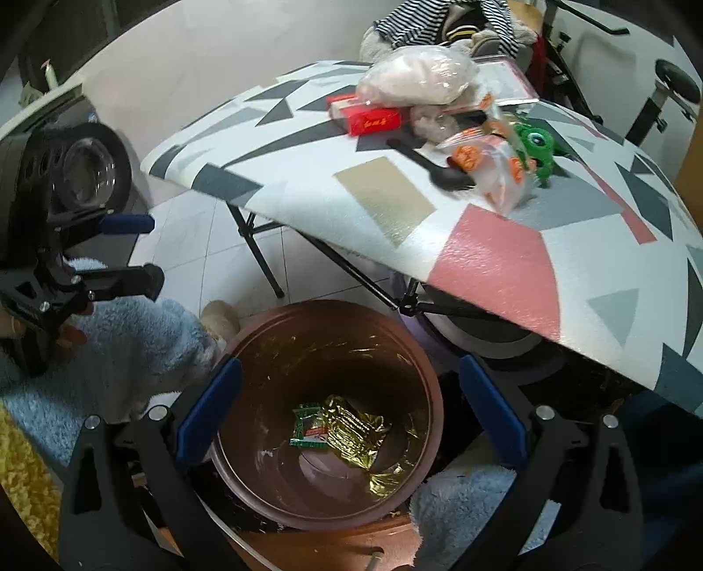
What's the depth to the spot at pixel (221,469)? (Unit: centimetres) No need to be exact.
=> Around 21 cm.
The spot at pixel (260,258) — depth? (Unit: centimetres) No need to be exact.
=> Roughly 61 cm from the viewpoint.
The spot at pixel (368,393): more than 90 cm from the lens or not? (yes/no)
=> no
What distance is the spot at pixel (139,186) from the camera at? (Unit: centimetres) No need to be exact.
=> Close to 105 cm.
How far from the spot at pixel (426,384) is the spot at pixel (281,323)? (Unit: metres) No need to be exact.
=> Straight line: 0.18 m.
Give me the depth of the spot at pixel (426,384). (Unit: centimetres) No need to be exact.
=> Roughly 25 cm.
